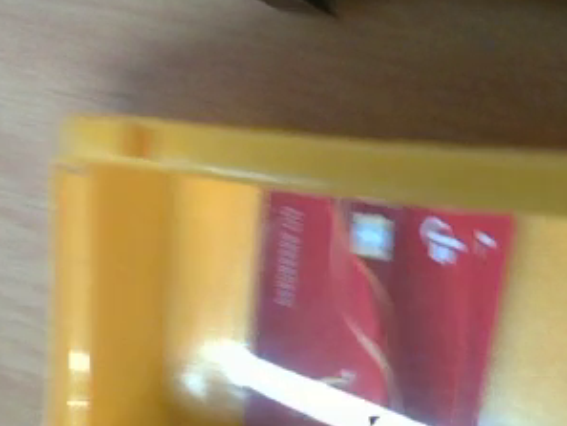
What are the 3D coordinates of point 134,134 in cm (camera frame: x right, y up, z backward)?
(-3.0, 1.6, -14.8)

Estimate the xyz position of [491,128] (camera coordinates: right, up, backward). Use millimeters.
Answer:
(53, 22, -201)

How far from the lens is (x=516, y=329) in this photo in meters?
0.20

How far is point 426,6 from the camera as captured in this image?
203 millimetres

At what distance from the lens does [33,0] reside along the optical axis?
0.24 m

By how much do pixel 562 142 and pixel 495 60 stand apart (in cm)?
2.6

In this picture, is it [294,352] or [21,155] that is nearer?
[294,352]

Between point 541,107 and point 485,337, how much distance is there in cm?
5.9

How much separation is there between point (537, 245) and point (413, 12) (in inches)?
2.68

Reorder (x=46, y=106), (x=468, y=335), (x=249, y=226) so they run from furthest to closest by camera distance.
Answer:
(x=46, y=106) → (x=249, y=226) → (x=468, y=335)

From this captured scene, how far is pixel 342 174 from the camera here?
135 millimetres

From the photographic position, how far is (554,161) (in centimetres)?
12.5

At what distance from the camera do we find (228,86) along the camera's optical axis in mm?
223

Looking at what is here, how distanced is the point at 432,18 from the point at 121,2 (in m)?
0.10

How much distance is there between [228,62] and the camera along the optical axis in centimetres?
22.3

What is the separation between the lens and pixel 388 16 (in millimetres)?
207

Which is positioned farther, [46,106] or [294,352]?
[46,106]

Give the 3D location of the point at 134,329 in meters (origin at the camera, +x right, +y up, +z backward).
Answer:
(-0.044, -0.034, -0.218)

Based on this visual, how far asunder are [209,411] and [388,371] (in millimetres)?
61

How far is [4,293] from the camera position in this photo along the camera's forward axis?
0.849ft

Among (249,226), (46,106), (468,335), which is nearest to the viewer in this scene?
(468,335)

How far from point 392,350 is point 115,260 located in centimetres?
7.8

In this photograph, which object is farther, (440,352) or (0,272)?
(0,272)
